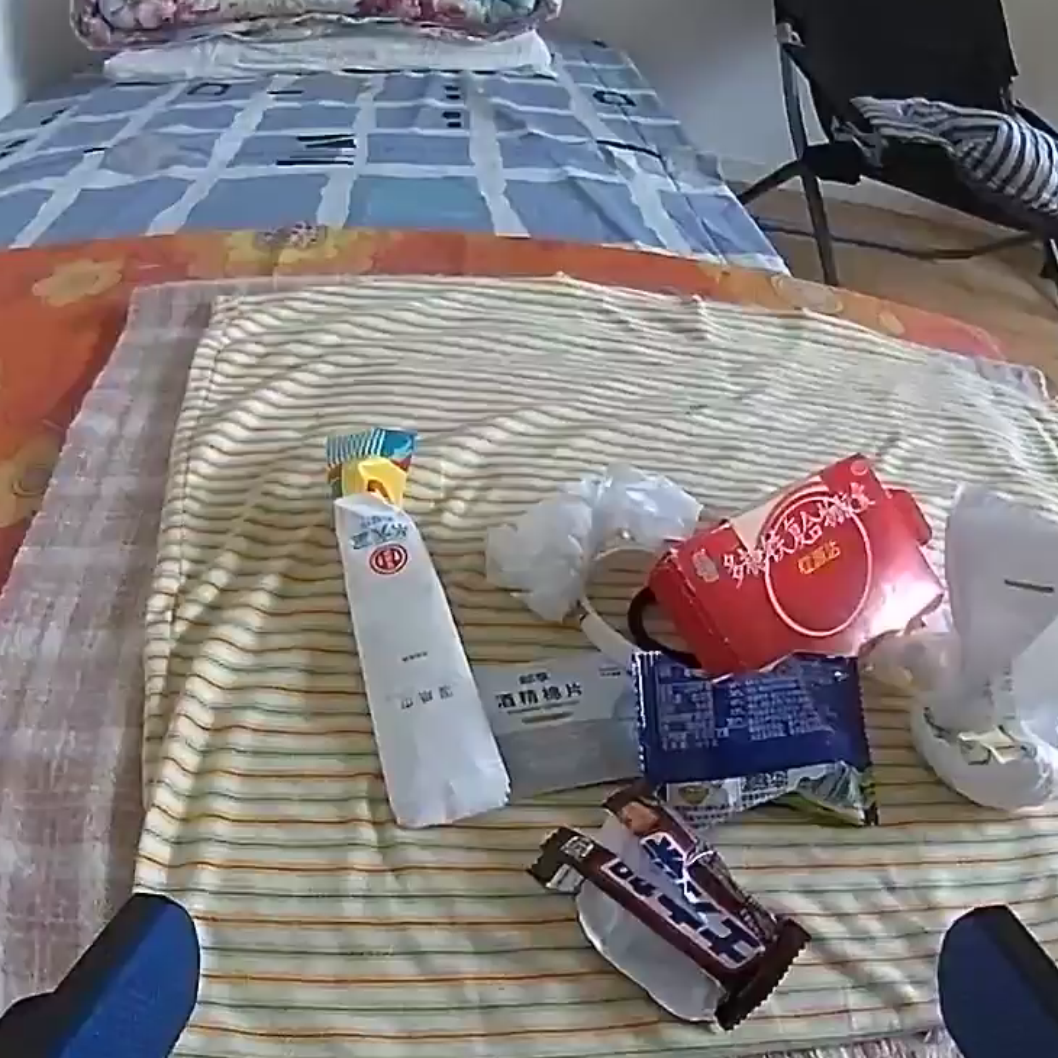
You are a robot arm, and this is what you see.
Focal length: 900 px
1. Estimate the red medicine box's real width, not how big it looks in the image. Measure in mm. Number only.
70
2. Give me the direct distance from the red medicine box at (x=810, y=573) to the striped cloth at (x=358, y=945). Measure in mm. Number only.
226
3. What's farther from the viewpoint: the striped cloth at (x=358, y=945) or the red medicine box?
red medicine box
